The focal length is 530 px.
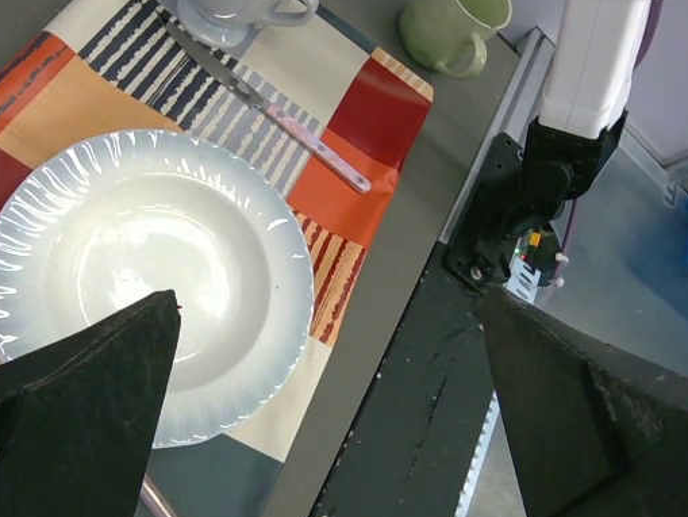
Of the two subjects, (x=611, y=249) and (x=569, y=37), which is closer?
(x=569, y=37)

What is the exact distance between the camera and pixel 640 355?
24.66 inches

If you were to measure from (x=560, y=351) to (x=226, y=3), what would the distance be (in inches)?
15.26

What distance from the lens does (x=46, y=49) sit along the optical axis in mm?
358

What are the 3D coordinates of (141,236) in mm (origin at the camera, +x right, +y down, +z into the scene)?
(-141, -16, 360)

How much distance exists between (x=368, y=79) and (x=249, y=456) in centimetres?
35.5

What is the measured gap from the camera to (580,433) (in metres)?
0.093

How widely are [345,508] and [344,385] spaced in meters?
0.089

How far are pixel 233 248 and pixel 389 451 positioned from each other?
0.205 meters

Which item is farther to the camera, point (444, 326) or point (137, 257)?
point (444, 326)

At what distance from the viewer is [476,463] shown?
18.52 inches

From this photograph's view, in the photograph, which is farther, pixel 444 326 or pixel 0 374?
pixel 444 326

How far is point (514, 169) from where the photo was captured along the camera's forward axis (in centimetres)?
59.1

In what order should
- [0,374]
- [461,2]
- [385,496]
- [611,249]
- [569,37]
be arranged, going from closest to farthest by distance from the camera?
[0,374], [569,37], [385,496], [461,2], [611,249]

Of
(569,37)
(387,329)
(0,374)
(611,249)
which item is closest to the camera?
(0,374)

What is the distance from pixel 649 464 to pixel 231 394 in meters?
0.301

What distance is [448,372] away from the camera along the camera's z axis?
0.480 meters

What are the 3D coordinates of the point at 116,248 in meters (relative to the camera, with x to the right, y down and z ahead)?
(-0.153, -0.007, 0.349)

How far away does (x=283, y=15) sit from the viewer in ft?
1.397

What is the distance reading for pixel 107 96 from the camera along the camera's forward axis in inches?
15.06

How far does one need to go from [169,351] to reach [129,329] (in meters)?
0.030

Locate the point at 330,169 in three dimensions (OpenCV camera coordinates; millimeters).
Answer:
(-12, -80, 474)

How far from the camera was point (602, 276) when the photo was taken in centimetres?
63.4
